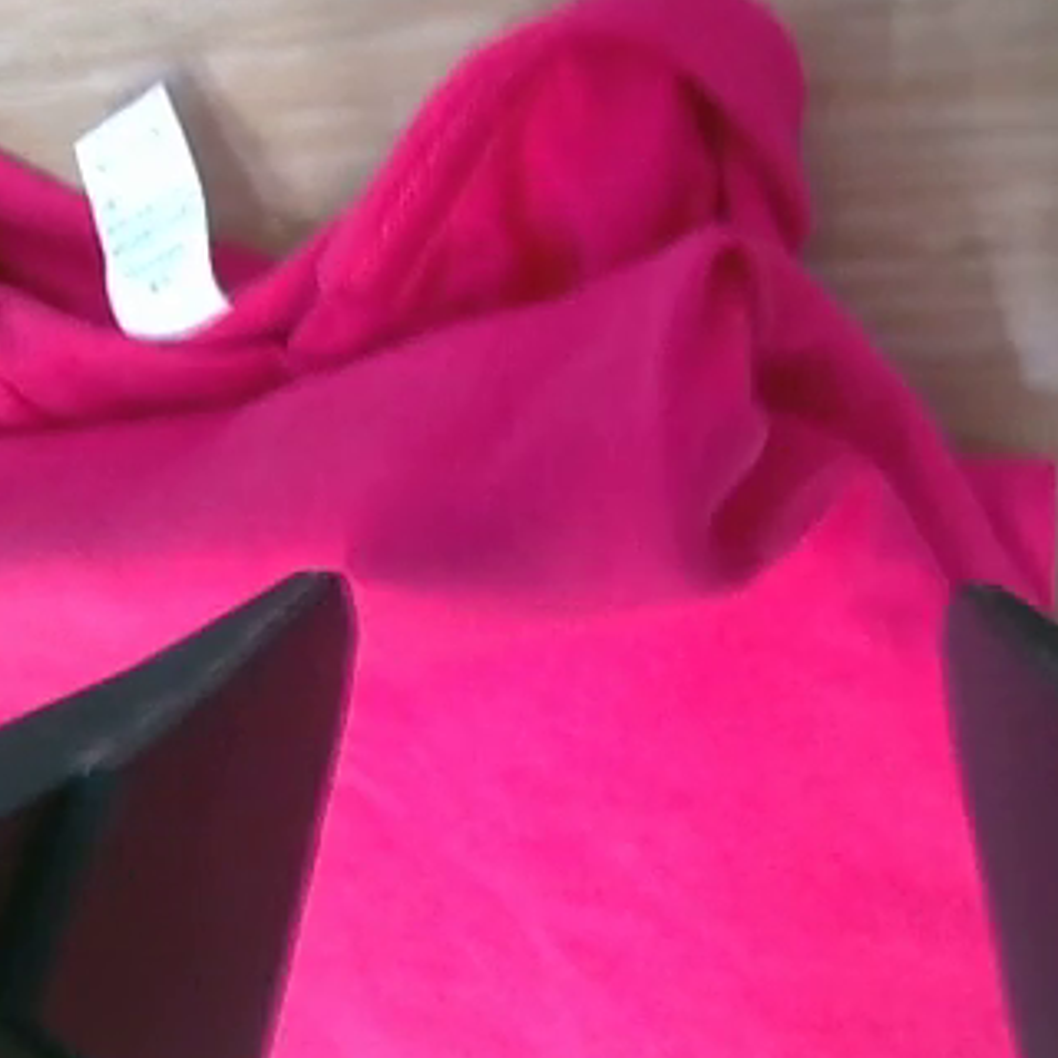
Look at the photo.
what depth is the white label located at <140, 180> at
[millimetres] Roughly 225 millimeters
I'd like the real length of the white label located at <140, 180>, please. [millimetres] Roughly 43 millimeters
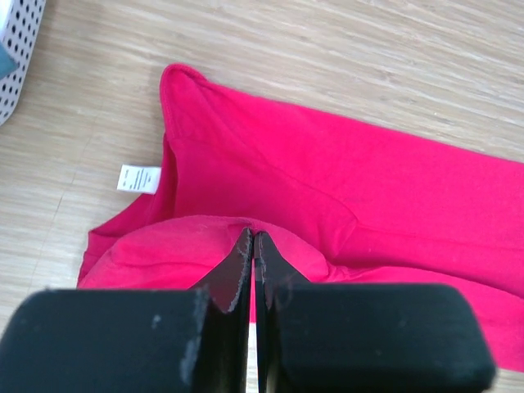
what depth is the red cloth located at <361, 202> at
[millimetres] Roughly 355 millimeters
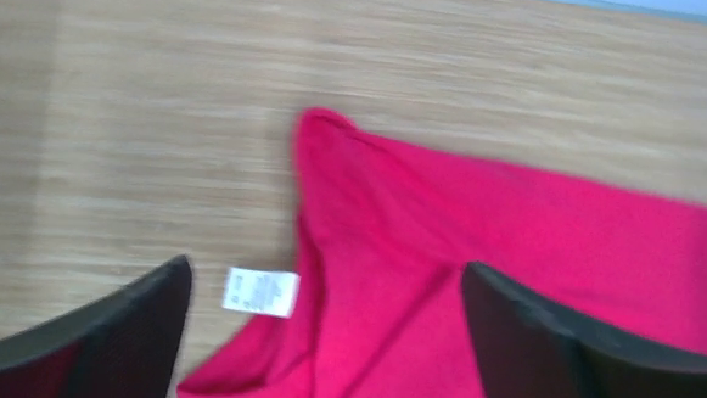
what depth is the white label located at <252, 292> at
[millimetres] Roughly 289 millimeters
